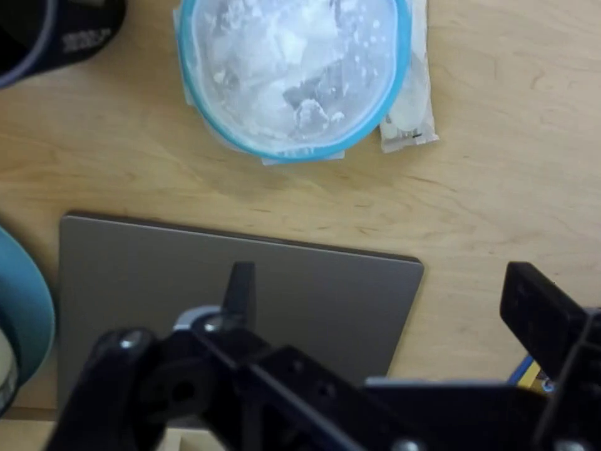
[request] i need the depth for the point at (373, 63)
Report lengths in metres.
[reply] roughly 0.327 m
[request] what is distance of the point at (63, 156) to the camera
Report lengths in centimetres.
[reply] roughly 40.7 cm
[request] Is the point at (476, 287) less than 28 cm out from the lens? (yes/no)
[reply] no
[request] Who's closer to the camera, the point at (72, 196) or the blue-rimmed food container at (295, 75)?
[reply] the blue-rimmed food container at (295, 75)
